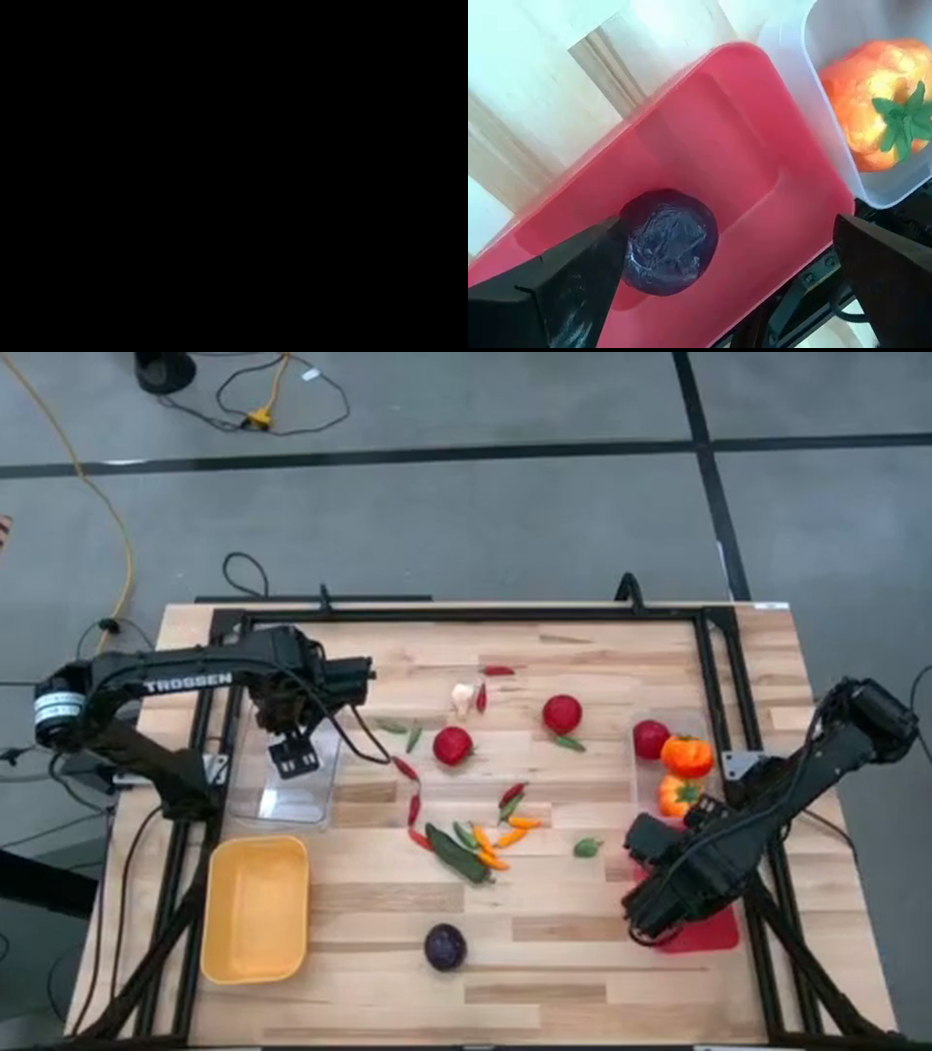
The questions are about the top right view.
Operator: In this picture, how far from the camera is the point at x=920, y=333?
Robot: It's 7.0 centimetres away.
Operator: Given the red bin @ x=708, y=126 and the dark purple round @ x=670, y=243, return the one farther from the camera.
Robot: The red bin is the more distant one.
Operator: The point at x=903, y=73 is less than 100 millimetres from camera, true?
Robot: Nope
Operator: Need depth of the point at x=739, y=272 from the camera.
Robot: It's 21.9 centimetres away.
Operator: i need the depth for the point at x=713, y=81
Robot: Maybe 19.8 centimetres.
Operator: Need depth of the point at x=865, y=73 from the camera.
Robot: That's 16.7 centimetres.
